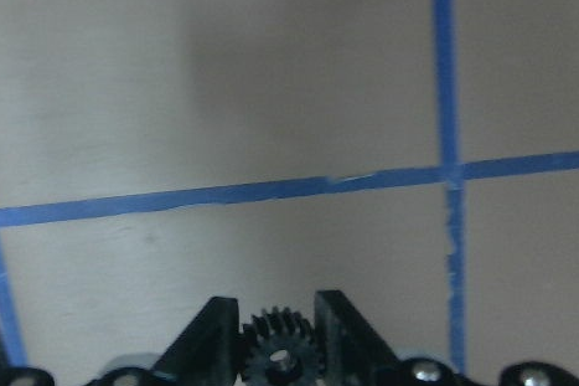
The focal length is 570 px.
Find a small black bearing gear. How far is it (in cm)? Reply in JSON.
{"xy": [288, 338], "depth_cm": 13.2}
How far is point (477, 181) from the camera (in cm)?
30.2
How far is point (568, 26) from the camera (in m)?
0.28
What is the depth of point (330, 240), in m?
0.31
